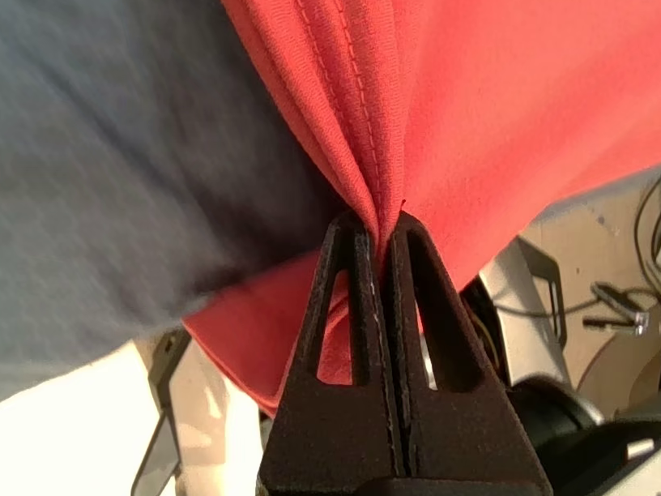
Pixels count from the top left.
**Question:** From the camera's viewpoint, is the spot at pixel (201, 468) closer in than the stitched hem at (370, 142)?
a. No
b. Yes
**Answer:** a. No

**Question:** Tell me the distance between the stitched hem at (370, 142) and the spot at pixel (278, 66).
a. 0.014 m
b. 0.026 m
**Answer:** b. 0.026 m

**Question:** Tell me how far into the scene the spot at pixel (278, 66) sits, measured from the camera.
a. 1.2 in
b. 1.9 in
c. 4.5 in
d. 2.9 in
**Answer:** c. 4.5 in

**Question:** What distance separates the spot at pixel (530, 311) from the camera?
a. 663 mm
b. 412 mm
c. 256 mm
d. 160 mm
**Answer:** a. 663 mm

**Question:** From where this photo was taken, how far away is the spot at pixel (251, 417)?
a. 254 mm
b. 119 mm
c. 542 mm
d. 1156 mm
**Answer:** c. 542 mm

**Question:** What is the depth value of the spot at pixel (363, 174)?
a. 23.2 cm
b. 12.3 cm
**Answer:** b. 12.3 cm

